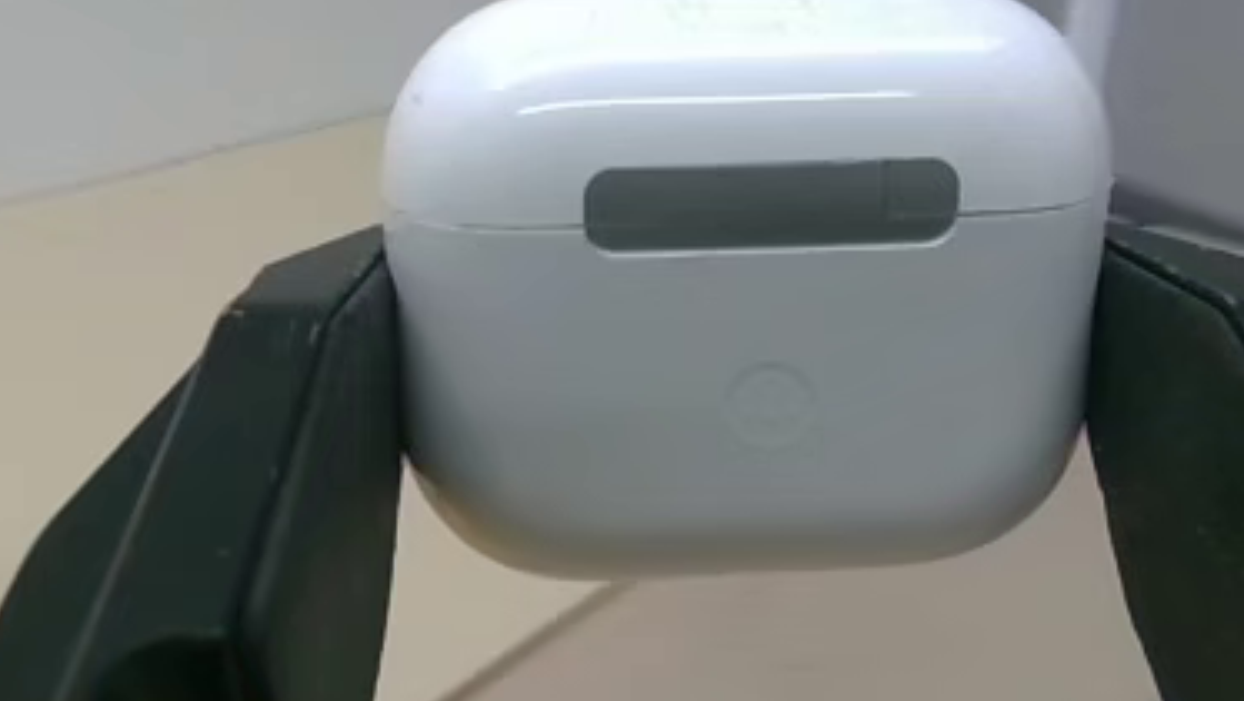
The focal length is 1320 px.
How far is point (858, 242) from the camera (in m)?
0.085
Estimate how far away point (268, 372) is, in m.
0.075
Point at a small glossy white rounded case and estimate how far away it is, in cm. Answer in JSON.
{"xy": [745, 272], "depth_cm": 8.6}
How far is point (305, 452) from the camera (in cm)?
6.8
